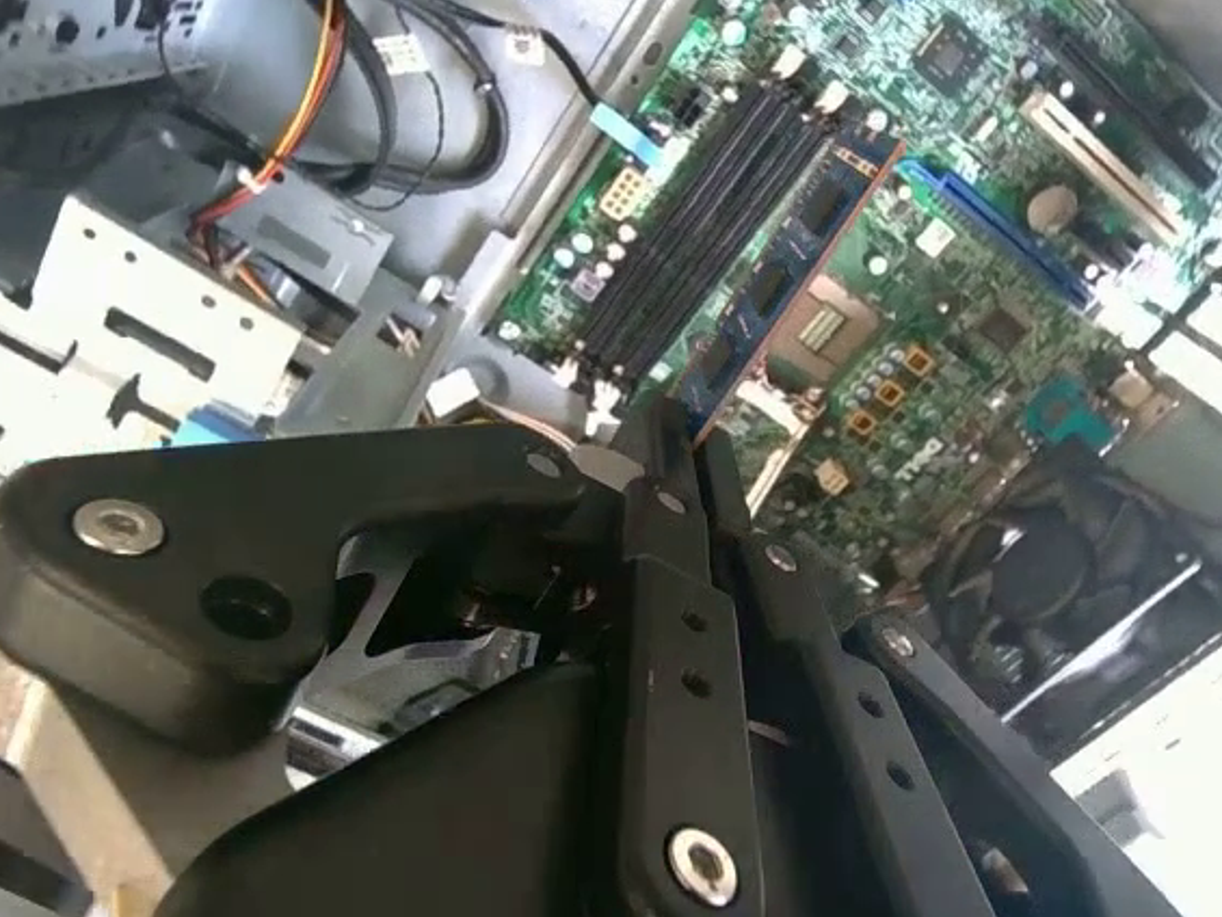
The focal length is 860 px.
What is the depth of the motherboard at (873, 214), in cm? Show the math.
True size ≈ 24.8 cm
Edge pixels: (662, 67), (1142, 400)
Size in the image = √((1142 − 662)² + (400 − 67)²) = 584 px
Distance from the camera = focal length × true size / size in the image = 860 × 24.8 / 584 = 36.5 cm
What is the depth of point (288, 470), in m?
0.086
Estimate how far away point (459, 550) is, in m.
0.102
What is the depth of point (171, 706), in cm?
6.4
